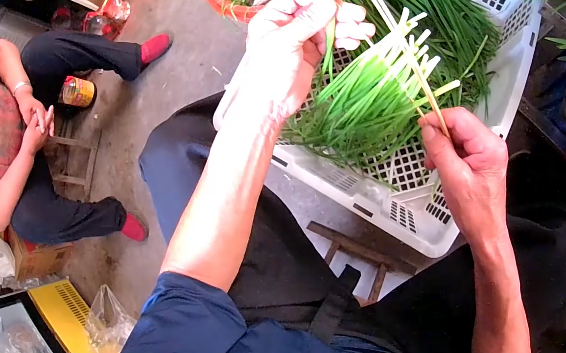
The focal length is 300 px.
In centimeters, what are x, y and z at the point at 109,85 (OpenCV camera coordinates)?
(-68.6, -36.1, 100.8)

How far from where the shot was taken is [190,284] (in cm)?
29.0

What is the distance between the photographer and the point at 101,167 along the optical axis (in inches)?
40.60

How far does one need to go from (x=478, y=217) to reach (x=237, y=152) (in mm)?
219

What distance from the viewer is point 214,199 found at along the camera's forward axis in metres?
0.286

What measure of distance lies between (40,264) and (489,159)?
1.413 m

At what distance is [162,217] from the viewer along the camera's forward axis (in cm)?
33.8

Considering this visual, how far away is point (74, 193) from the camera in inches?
41.60

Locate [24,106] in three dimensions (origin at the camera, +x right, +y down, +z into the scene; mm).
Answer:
(-678, -188, 556)

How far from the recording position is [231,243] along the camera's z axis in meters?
0.307

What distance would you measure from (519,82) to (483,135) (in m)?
0.175

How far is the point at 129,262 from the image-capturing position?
3.134ft

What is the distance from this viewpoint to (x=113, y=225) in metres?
0.886

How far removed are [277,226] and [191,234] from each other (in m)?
0.142

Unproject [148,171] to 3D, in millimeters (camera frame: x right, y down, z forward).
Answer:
(-160, -7, 334)

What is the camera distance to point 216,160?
27.9 cm
